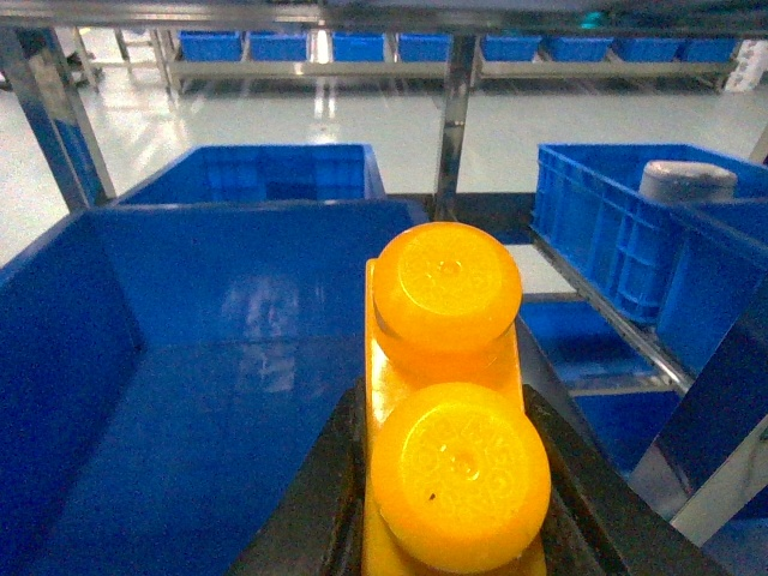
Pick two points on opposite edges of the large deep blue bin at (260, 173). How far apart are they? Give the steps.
True size ≈ 32.9 cm
Opposite edges: (152, 176), (379, 170)
Size in the image = √((379 - 152)² + (176 - 170)²) = 227 px
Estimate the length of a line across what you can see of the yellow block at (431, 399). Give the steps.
True size ≈ 2.6 cm
Opposite edges: (367, 399), (521, 399)
Size in the image = 521 - 367 = 154 px
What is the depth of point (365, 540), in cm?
7.8
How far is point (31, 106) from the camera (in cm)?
78.9
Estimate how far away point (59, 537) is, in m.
0.367
